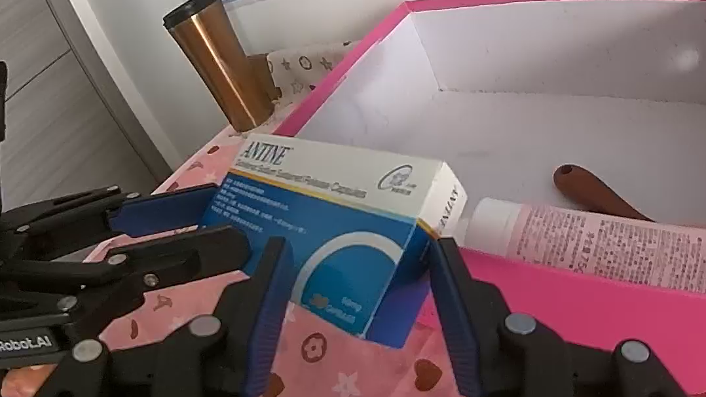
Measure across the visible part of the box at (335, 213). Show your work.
Physical size ≈ 5.7 cm
Opposite edges: (294, 301), (365, 150)
Size in the image = √((365 - 294)² + (301 - 150)²) = 167 px
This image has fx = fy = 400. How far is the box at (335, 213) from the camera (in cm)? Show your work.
Distance from the camera = focal length × physical size / size in the image = 400 × 5.7 / 167 = 13.7 cm
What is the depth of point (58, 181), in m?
1.129
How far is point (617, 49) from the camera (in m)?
0.270
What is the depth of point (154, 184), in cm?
141.8
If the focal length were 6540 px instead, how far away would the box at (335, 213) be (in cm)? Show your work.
Distance from the camera = focal length × physical size / size in the image = 6540 × 5.7 / 167 = 223.2 cm
